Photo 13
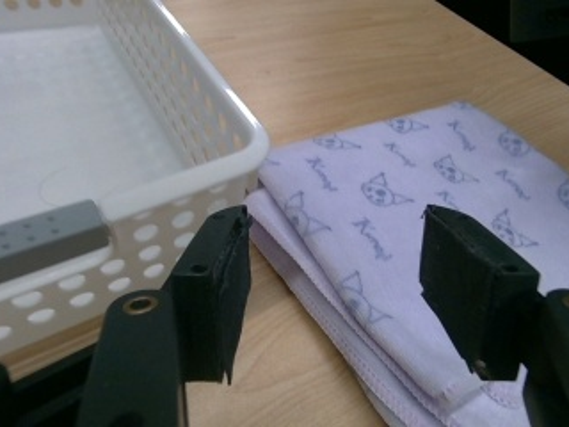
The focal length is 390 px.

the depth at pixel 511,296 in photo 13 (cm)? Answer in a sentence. It's 7.0cm away.
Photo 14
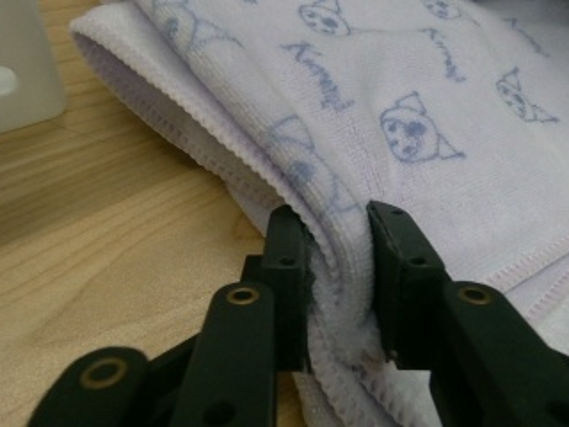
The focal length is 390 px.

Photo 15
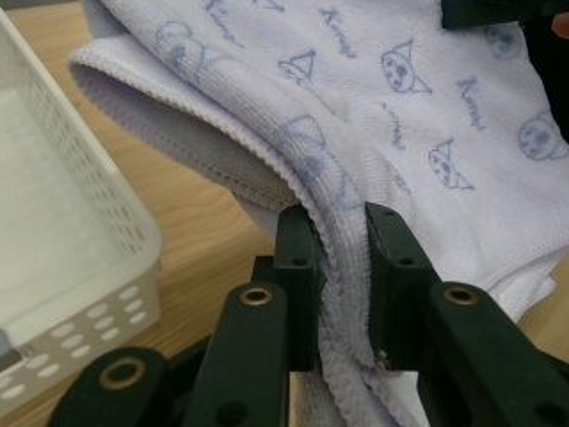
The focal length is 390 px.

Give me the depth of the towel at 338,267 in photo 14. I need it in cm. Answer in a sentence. I'd estimate 8.7cm.
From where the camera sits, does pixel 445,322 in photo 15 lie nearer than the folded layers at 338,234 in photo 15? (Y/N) Y
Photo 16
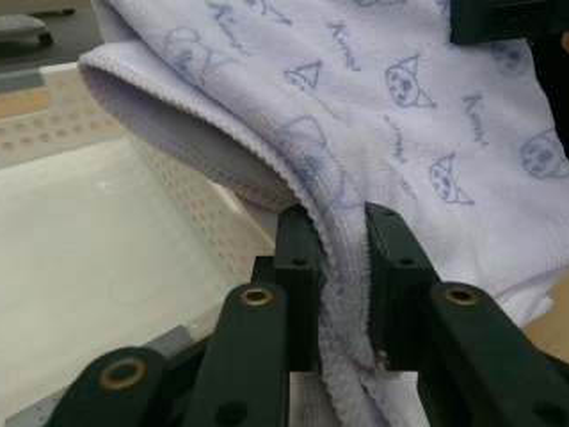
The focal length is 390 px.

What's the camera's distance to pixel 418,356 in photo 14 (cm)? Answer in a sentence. It's roughly 7.7cm from the lens.
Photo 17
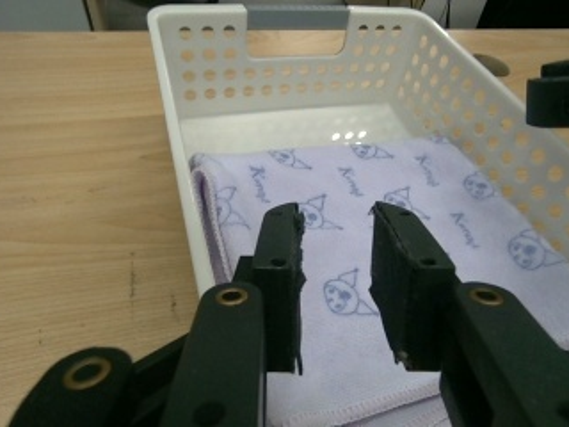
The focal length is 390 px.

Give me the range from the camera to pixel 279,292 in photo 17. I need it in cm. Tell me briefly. Maybe 7.6cm.
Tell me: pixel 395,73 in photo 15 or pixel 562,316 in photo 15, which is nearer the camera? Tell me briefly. Should be pixel 395,73 in photo 15.
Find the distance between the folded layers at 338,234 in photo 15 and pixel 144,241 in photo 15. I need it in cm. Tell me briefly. roughly 10.9cm
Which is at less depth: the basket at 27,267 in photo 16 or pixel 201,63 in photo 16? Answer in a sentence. Pretty sure it's pixel 201,63 in photo 16.
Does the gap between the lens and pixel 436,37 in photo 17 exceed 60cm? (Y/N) N
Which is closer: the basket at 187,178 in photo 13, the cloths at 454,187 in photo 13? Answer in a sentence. The basket is nearer the lens.
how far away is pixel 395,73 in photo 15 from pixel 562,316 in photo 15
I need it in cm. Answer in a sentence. That's roughly 21.6cm.
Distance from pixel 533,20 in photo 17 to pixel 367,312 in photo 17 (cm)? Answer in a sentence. That's roughly 128.8cm.
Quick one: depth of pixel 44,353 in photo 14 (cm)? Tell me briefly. Maybe 9.3cm.
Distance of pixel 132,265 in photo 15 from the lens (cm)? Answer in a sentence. The depth is 16.2cm.
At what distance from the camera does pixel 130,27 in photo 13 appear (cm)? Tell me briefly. 25.8cm.
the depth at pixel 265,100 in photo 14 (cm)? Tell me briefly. Roughly 9.1cm from the viewpoint.
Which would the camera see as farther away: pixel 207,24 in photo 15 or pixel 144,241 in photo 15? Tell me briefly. Looks like pixel 144,241 in photo 15.
